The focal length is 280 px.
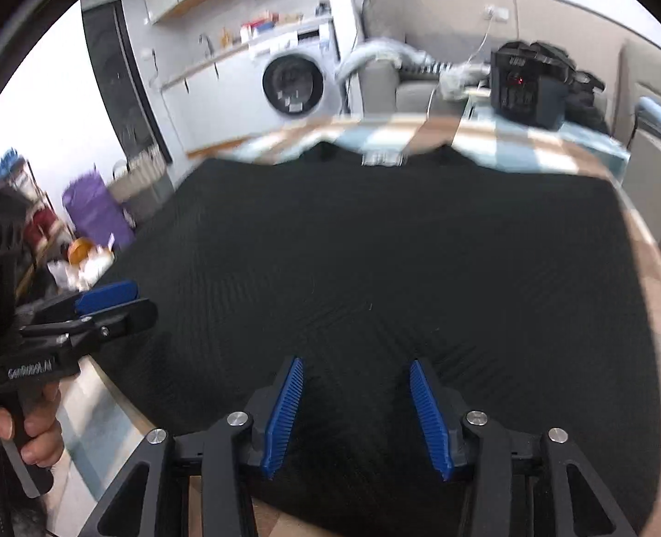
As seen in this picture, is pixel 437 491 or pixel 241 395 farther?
pixel 241 395

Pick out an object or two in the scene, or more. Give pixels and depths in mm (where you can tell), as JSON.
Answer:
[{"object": "purple bag", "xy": [97, 210]}, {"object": "grey sofa", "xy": [390, 88], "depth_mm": 1428}]

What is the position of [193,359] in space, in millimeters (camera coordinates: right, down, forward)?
(-89, 56, 160)

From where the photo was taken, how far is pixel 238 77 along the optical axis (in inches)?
77.54

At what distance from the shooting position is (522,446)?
55mm

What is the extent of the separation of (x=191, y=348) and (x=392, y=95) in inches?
68.97

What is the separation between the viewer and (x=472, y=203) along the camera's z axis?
0.714ft

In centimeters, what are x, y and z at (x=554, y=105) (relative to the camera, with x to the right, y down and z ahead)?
(71.2, -57.2, 60.0)

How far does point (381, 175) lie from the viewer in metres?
0.287

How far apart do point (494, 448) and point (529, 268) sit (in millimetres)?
145

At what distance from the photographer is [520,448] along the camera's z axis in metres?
0.055

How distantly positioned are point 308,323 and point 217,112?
2.917 metres

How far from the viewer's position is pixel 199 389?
14.5 cm

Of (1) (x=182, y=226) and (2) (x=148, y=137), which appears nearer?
(1) (x=182, y=226)

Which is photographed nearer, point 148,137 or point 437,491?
point 437,491

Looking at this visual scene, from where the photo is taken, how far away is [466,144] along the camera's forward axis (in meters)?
0.370

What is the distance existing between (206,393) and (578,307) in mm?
233

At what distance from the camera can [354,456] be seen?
106mm
